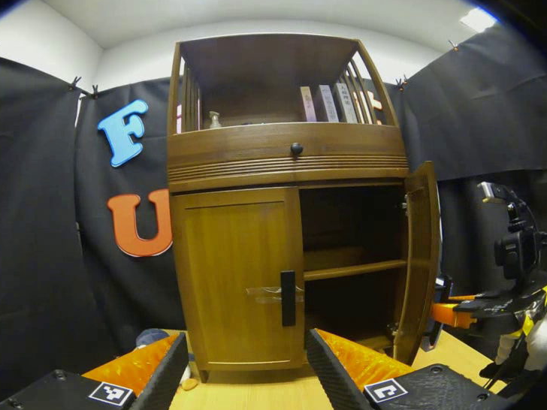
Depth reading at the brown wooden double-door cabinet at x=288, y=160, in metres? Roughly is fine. 0.48 m
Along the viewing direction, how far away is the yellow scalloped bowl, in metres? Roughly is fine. I can't find the yellow scalloped bowl in this picture.
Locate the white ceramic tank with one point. I can't spot any white ceramic tank.
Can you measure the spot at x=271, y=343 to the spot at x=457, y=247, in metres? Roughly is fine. 0.92 m
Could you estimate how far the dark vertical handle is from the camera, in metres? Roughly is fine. 0.45 m
